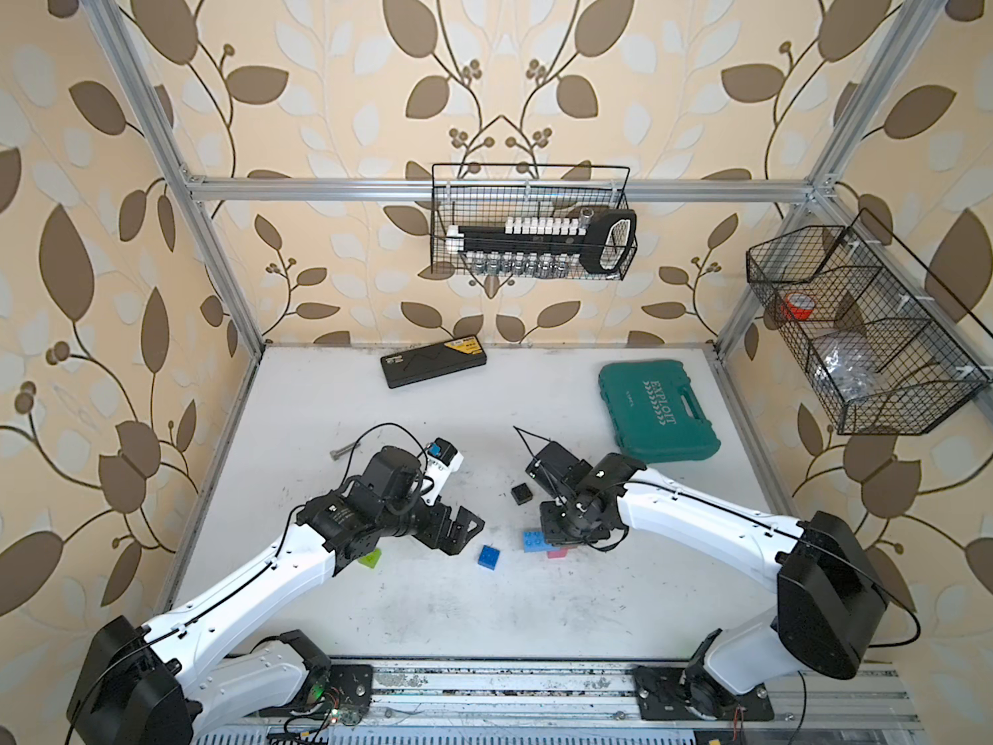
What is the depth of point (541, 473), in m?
0.69
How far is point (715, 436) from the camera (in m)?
1.01
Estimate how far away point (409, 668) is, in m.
0.79
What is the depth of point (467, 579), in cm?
87.3
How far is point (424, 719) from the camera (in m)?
0.73
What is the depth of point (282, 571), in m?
0.50
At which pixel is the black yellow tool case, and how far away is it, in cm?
(412, 364), 116.9 cm
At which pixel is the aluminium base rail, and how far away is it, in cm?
(443, 695), 76.6 cm
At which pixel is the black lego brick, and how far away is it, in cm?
(521, 495), 95.0 cm
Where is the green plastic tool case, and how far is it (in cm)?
(654, 409), 104.0 cm
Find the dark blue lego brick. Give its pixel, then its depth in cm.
(487, 557), 87.8 cm
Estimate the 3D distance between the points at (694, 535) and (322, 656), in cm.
51.2
